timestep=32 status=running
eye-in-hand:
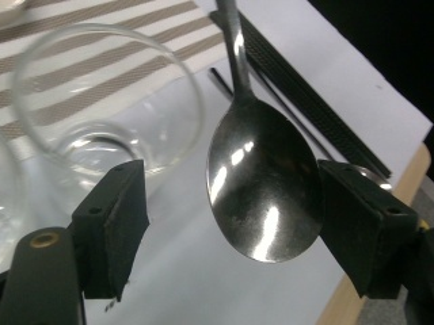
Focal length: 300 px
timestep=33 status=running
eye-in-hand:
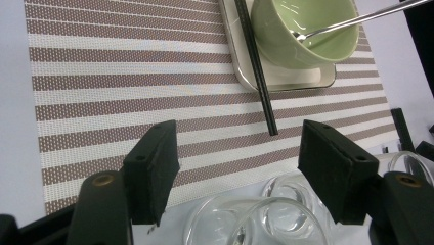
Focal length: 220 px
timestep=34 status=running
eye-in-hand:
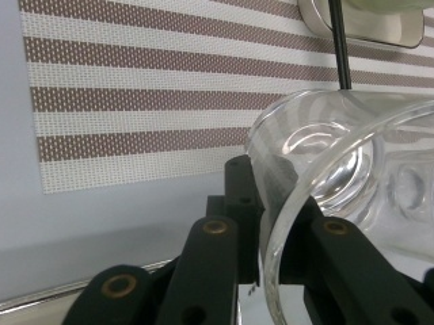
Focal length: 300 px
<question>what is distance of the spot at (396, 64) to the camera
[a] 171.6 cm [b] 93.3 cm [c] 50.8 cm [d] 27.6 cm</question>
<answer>[d] 27.6 cm</answer>
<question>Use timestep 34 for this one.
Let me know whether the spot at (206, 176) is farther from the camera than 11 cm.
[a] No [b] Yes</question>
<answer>[b] Yes</answer>
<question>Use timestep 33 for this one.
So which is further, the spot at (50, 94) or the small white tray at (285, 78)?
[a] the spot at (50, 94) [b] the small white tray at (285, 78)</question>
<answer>[b] the small white tray at (285, 78)</answer>
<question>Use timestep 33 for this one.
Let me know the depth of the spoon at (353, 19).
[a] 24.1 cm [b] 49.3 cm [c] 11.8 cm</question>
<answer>[a] 24.1 cm</answer>
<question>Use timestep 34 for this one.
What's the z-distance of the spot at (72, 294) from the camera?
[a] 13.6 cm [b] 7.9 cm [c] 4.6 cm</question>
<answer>[a] 13.6 cm</answer>
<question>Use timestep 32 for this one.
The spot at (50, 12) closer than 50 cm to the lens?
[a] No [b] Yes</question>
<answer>[b] Yes</answer>
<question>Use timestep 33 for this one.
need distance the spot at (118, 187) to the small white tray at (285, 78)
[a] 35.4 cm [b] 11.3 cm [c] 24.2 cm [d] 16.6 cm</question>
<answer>[c] 24.2 cm</answer>
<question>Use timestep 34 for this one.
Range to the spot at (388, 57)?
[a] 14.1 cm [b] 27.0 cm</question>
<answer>[b] 27.0 cm</answer>
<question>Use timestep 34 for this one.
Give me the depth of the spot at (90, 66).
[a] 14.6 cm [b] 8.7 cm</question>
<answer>[a] 14.6 cm</answer>
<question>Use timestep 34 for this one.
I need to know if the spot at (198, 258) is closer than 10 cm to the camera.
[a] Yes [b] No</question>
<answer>[a] Yes</answer>
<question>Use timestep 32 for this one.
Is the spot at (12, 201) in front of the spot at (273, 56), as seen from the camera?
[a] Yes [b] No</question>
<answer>[a] Yes</answer>
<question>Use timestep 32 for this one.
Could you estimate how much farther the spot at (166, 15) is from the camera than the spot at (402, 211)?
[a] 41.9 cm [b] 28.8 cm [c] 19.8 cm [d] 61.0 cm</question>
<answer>[c] 19.8 cm</answer>
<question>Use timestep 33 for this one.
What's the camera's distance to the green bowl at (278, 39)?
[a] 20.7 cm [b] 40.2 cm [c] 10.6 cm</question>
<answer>[a] 20.7 cm</answer>
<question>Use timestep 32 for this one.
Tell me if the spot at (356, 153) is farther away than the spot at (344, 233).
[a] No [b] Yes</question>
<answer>[b] Yes</answer>
